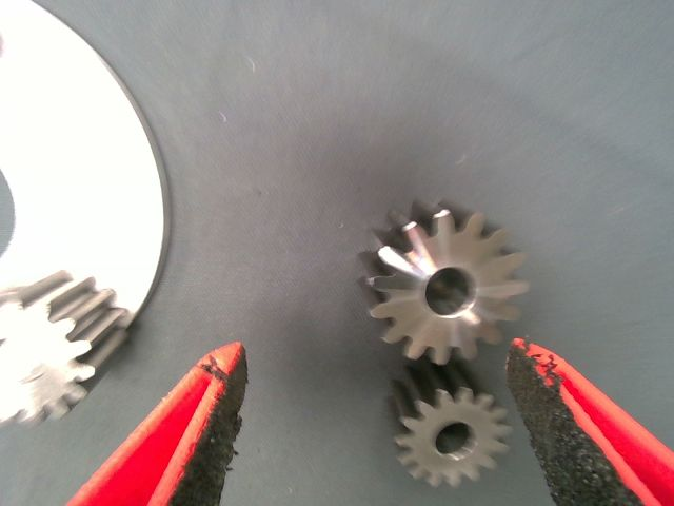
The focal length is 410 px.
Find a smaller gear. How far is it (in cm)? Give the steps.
Pixel: (455, 429)
Opposite edges: (449, 366), (455, 486)
Span in the image = sqrt((455 - 449)^2 + (486 - 366)^2) = 120 px
True span ≈ 4.7 cm
Depth = focal length * true span / span in the image = 410 * 4.7 / 120 = 16.1 cm
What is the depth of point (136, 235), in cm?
14.1
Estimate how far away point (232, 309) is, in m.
0.158
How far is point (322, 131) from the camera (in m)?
0.143
